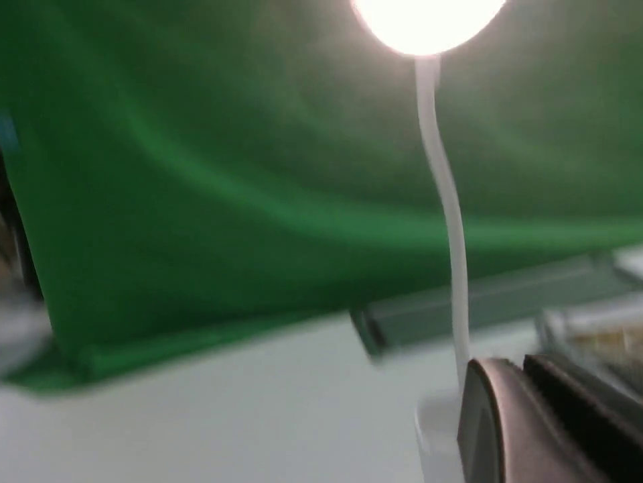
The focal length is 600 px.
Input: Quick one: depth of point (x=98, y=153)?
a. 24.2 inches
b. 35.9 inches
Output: a
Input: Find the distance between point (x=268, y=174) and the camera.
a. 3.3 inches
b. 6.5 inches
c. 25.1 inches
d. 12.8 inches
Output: c
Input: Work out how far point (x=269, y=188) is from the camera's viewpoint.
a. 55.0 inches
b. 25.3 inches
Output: b
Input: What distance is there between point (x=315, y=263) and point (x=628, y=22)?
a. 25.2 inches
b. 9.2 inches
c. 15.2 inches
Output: c
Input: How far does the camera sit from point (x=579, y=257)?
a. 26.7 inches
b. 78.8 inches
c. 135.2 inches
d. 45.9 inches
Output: a
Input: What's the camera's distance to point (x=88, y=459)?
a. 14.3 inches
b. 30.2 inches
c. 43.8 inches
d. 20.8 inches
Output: d
